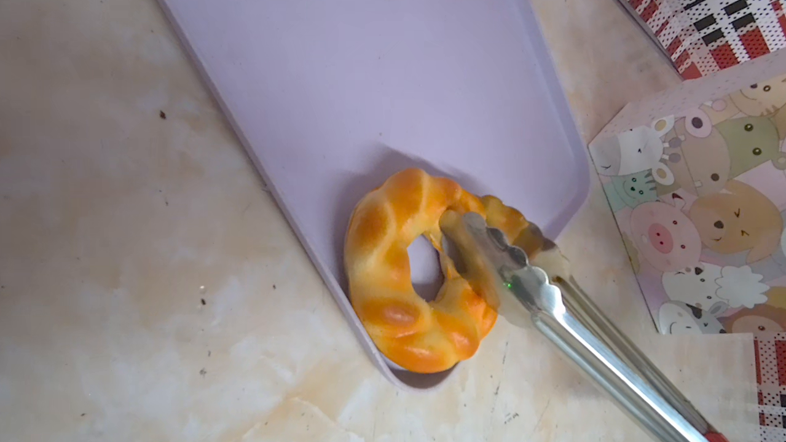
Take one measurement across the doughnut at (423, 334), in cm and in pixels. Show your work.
Actual size ≈ 9.8 cm
Opposite edges: (390, 361), (453, 181)
Size in the image = √((453 − 390)² + (361 − 181)²) = 191 px
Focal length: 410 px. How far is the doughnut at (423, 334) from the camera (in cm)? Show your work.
Depth = focal length × actual size / size in the image = 410 × 9.8 / 191 = 21.0 cm
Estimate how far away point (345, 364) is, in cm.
21.3
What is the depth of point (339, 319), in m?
0.214
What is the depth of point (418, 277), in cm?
24.5
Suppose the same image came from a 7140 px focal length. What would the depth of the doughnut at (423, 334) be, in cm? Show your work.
Depth = focal length × actual size / size in the image = 7140 × 9.8 / 191 = 366.3 cm
